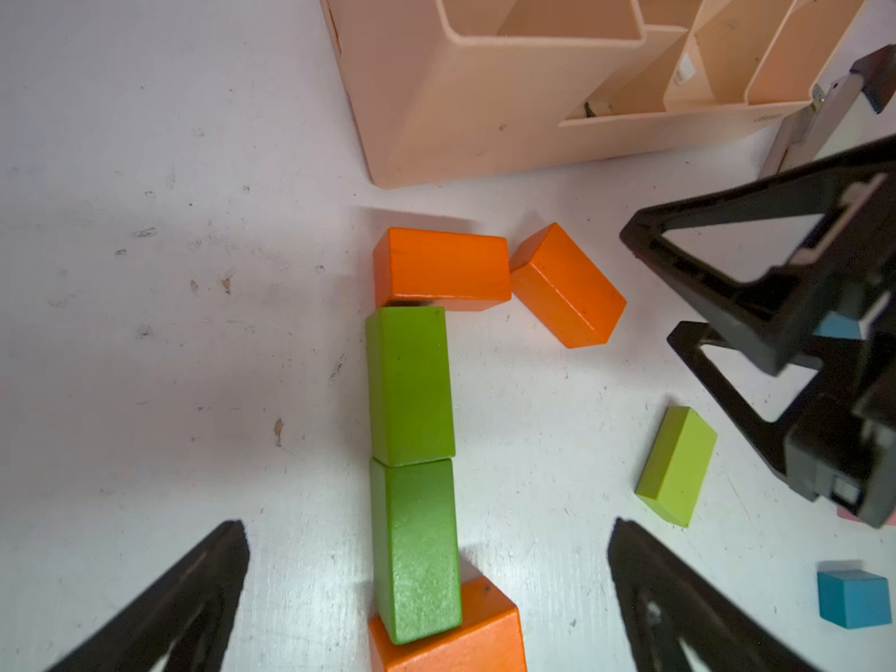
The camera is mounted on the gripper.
(1) fingertips—the orange block at pixel (467, 639) distance (m)? A rough figure will do.
Solution: 0.09
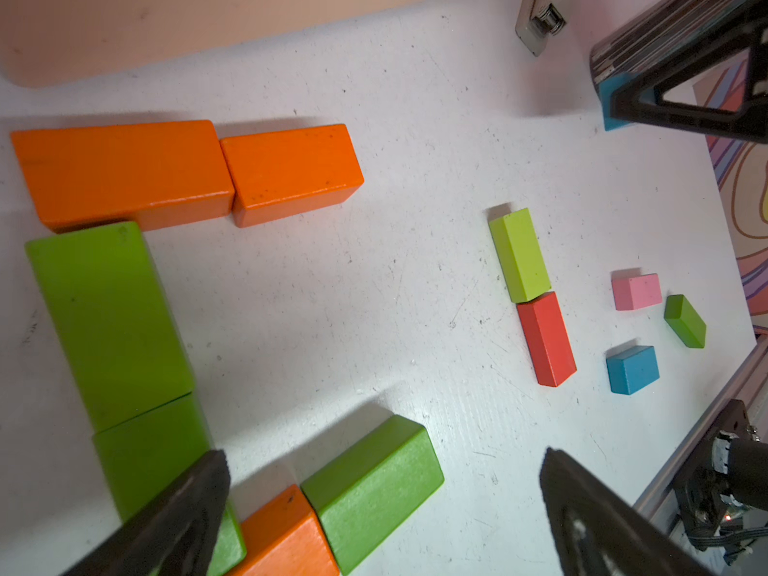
(2) fingertips—the green block distance (m)? A rough figure will do.
Solution: 0.06
